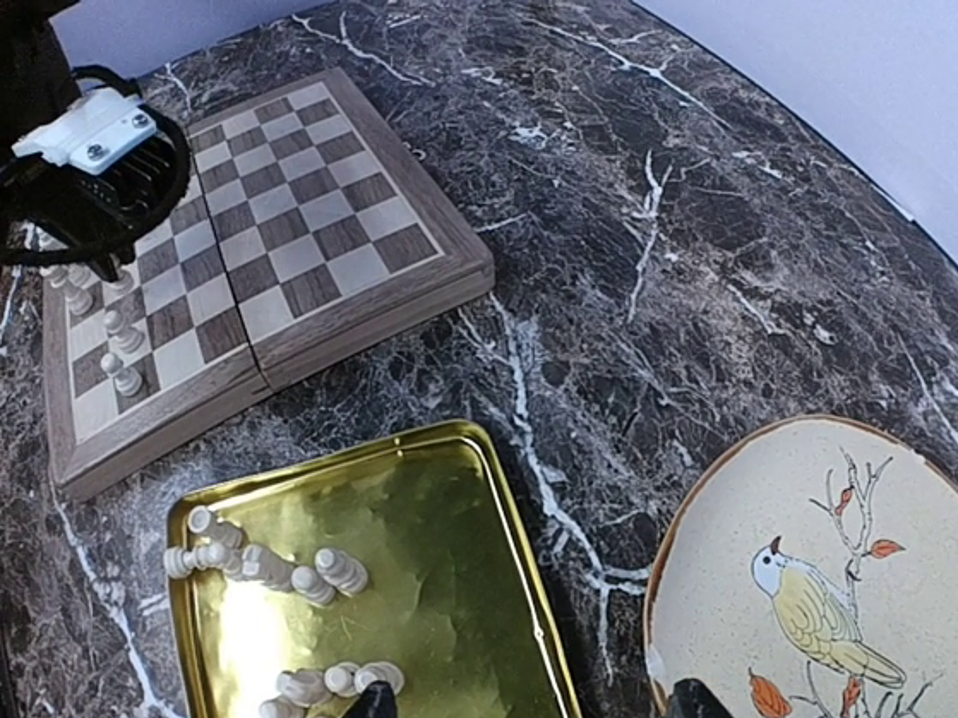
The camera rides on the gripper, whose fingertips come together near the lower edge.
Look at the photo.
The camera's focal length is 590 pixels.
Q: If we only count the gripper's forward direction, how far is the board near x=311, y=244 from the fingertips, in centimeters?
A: Around 28 centimeters to go.
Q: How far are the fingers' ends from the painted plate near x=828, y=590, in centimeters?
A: I'd put it at 21 centimeters.
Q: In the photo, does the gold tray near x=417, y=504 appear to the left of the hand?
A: Yep
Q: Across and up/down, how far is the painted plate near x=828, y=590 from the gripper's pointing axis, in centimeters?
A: The gripper should go 14 centimeters to the right and 10 centimeters down.
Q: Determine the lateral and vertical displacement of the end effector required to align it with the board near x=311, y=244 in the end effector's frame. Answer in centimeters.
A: In the gripper's own frame, pointing the fingers straight at the board near x=311, y=244 calls for a shift of 14 centimeters to the left and 4 centimeters up.
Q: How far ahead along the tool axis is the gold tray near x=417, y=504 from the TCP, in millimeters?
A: 169 millimeters more.
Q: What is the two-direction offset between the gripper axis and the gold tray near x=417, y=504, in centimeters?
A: In the gripper's own frame, pointing the fingers straight at the gold tray near x=417, y=504 calls for a shift of 6 centimeters to the left and 7 centimeters down.
